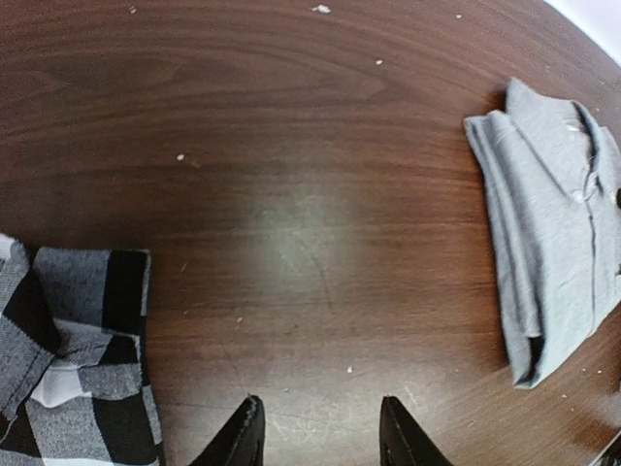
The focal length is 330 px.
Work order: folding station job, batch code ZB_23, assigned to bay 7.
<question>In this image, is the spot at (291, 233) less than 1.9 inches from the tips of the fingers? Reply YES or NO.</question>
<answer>NO</answer>
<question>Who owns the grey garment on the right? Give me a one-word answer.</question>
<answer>Unknown</answer>
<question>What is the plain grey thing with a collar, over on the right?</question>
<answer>A folded shirt</answer>
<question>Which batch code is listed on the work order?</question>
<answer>The batch code listed is ZB_23.</answer>
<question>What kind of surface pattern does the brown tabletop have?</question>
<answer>Dark wood grain</answer>
